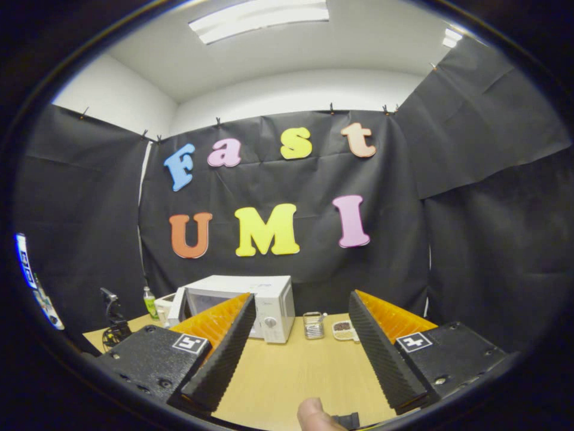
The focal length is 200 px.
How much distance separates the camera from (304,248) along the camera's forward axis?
1015mm

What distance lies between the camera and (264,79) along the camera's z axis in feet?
5.02

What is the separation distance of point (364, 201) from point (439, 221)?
1.442 ft

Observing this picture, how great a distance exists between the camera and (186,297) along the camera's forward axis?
649 millimetres

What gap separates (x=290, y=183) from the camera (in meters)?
1.09

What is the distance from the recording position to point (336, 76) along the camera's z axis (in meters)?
1.43

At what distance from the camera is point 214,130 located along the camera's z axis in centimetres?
118.7

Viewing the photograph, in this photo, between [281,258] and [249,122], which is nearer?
[281,258]

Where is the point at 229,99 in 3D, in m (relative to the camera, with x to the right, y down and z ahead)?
(-0.584, -1.299, 1.519)

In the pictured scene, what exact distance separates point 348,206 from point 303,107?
894 mm

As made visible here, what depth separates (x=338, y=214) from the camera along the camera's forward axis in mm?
1014

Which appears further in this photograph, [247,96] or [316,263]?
[247,96]

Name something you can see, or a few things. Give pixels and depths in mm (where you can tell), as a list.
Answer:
- white microwave (268,306): 587 mm
- metal wire basket (314,324)

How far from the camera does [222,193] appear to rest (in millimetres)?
1119

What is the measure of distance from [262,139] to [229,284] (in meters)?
0.98

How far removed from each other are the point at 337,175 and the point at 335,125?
42.5 cm

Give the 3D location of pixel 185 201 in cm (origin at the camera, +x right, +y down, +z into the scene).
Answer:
(-65.2, -10.4, 110.5)

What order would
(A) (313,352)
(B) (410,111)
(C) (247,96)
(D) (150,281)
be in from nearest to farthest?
(A) (313,352), (B) (410,111), (D) (150,281), (C) (247,96)
